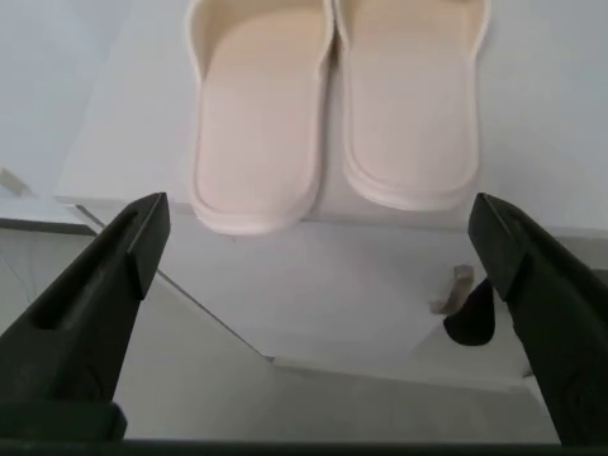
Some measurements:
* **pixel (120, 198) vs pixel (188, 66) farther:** pixel (188, 66)
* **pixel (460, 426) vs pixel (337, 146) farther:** pixel (460, 426)
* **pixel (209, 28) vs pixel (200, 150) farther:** pixel (209, 28)
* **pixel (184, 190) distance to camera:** 10.3 inches
